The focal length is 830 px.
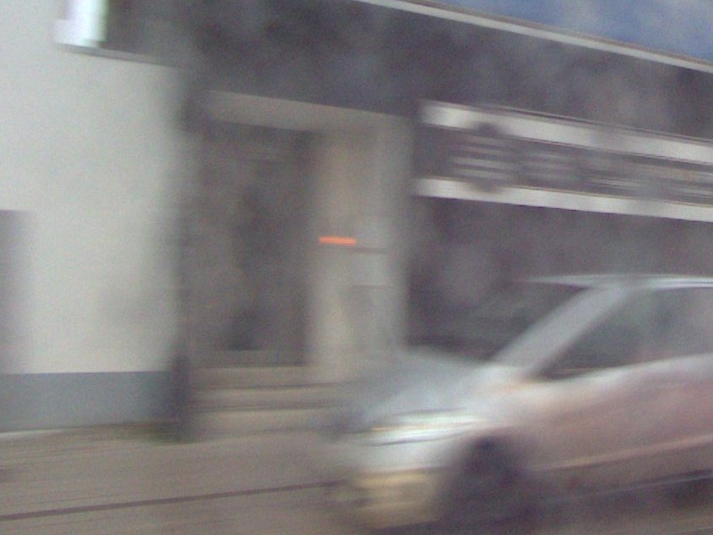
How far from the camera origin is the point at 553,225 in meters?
8.96

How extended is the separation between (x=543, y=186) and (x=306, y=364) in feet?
10.3

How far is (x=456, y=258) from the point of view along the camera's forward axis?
8.56 m

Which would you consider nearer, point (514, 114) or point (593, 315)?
point (593, 315)

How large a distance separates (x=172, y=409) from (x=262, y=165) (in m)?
2.80

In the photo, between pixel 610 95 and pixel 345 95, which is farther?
pixel 610 95

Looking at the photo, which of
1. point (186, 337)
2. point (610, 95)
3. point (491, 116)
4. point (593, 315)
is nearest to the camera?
point (593, 315)

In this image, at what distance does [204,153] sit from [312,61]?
1324 millimetres

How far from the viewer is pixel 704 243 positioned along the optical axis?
31.7 ft

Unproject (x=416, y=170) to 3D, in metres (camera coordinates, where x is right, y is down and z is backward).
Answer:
(0.61, -0.93, -8.37)

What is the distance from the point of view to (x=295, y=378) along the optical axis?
9015mm

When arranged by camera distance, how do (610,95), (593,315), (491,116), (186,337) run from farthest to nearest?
(610,95) → (491,116) → (186,337) → (593,315)

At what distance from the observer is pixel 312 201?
30.8 ft

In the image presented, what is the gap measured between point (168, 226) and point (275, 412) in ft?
6.64

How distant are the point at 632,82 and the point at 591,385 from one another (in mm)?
5385

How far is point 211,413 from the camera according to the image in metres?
8.29

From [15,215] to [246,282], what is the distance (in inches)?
86.5

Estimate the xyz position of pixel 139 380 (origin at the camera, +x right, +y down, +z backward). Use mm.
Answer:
(-2026, 1051, -8502)

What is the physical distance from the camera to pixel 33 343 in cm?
830

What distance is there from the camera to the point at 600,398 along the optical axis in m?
4.96

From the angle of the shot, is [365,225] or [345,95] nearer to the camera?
[345,95]

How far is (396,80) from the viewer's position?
8340 millimetres

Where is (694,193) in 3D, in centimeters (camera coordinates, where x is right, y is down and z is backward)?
(405, -87, -945)
